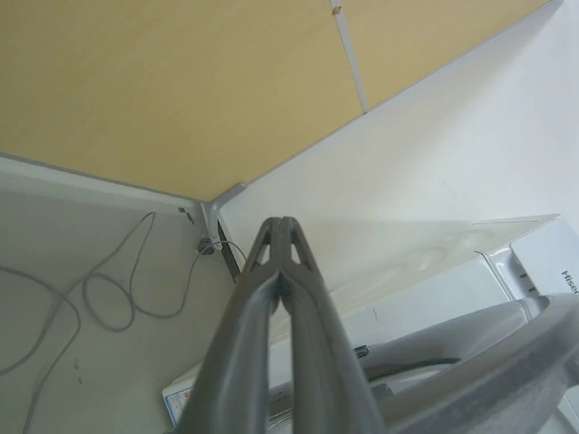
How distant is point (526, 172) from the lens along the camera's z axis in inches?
32.86

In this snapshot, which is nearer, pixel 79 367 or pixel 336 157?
pixel 79 367

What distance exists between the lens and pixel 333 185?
42.01 inches

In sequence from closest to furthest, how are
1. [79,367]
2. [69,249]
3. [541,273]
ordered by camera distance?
[541,273] → [79,367] → [69,249]

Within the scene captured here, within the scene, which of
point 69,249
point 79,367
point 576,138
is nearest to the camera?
point 79,367

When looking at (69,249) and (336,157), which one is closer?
(69,249)

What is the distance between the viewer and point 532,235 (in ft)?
1.44

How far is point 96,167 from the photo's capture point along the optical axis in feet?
2.31

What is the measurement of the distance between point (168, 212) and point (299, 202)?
0.47 m

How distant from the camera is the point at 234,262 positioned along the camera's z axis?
3.994 ft

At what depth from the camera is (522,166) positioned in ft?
2.75

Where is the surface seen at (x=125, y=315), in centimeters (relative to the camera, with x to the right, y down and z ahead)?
(-39.7, 23.9, 71.0)

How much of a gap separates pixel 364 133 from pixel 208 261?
73.2 centimetres

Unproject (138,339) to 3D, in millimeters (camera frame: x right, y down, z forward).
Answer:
(-364, 295, 710)

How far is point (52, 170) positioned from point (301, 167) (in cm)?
75.7

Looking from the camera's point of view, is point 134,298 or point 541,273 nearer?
point 541,273

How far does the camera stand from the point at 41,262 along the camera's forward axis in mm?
603

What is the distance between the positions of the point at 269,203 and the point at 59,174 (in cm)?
67.0

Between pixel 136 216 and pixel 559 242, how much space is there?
3.267ft

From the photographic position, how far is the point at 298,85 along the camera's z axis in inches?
26.80

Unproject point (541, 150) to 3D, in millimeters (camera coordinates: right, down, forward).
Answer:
(720, -189, 825)

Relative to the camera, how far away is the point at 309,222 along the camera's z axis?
1.09 m

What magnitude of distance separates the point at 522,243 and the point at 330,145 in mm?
739
